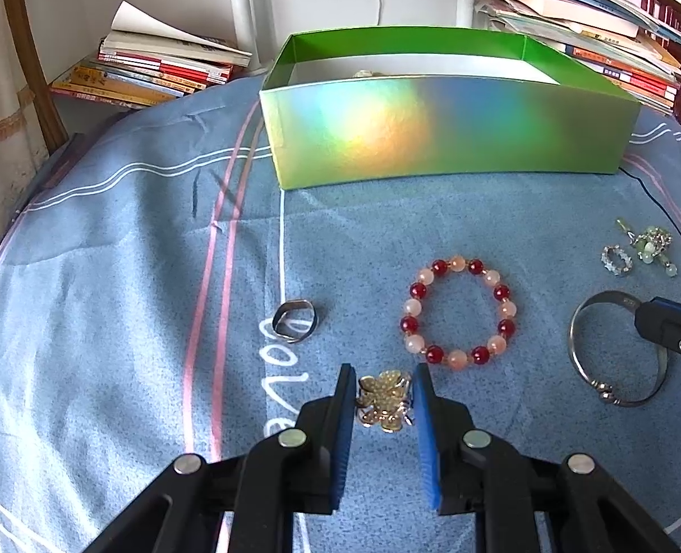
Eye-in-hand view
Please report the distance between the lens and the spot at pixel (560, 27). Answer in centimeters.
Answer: 28 centimeters
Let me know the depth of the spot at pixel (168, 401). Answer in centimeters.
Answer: 14 centimeters
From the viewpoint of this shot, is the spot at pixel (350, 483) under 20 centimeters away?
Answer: yes
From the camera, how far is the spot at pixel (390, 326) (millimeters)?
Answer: 154 millimeters
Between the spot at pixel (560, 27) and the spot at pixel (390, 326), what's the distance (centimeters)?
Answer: 44 centimeters
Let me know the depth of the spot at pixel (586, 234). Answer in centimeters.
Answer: 18 centimeters
